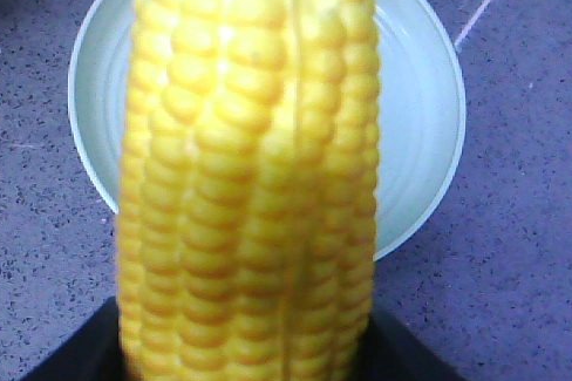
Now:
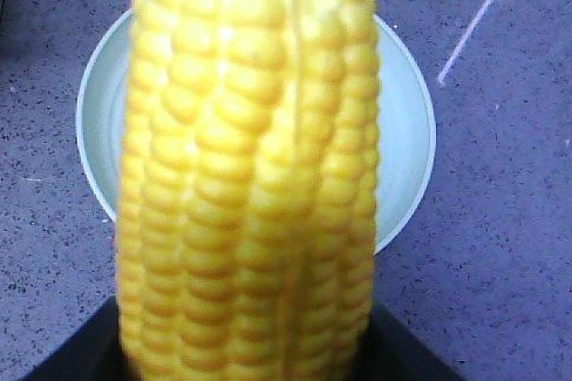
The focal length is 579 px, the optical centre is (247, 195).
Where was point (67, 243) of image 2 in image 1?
[57, 224]
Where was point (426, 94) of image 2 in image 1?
[457, 69]
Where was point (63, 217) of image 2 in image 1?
[53, 195]
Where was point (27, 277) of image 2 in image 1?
[13, 261]
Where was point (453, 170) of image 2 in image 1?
[480, 155]
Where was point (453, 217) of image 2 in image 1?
[478, 207]
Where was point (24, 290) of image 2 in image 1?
[9, 275]
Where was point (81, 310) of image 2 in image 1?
[72, 298]
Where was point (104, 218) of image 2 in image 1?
[98, 198]
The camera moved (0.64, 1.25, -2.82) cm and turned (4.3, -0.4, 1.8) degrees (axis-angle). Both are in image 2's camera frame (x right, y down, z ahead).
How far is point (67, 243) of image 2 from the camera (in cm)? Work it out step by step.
In image 1: (57, 224)
Lens distortion: small
Without the rotation = (57, 224) rotated by (-4.3, 0.4, -1.8) degrees = (62, 274)
Parallax in y = 274 - 243 = 31 px
Pixels from centre = 274 - 195 = 79 px
Depth = (focal length * move down - pixels from centre * move ahead) / parallax = (579 * 1.25 - 79 * (-2.82)) / 31 = (723.75 - (-222.78)) / 31 = 946.53 / 31 = 30.5 cm
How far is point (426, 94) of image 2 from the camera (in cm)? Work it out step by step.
In image 1: (457, 69)
Lens distortion: small
Without the rotation = (457, 69) rotated by (-4.3, 0.4, -1.8) degrees = (455, 107)
Parallax in x = 455 - 426 = 29 px
Pixels from centre = 455 - 247 = 208 px
Depth = (focal length * move right - pixels from centre * move ahead) / parallax = (579 * 0.64 - 208 * (-2.82)) / 29 = (370.56 - (-586.56)) / 29 = 957.12 / 29 = 33.0 cm
